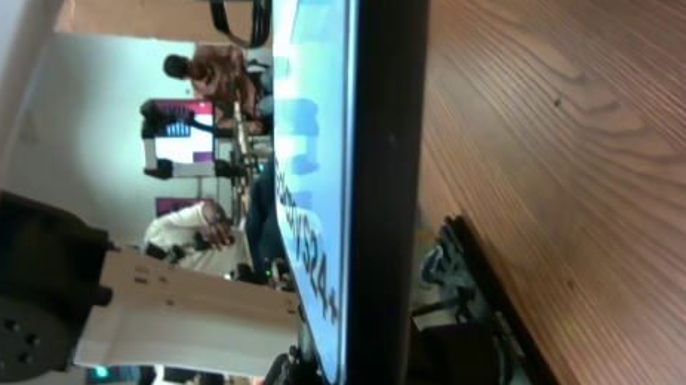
Behind the spot at (583, 347), at a greater camera distance, sits the spot at (91, 61), by 3382 millimetres.
The spot at (572, 119) sits 375 millimetres from the camera.
The z-distance from the camera to the spot at (679, 15) is 293 millimetres.
Taking the spot at (236, 345) as the reference, the spot at (120, 173) is farther away by 3826 millimetres.
The spot at (661, 279) lies at roughly 303 millimetres from the camera.
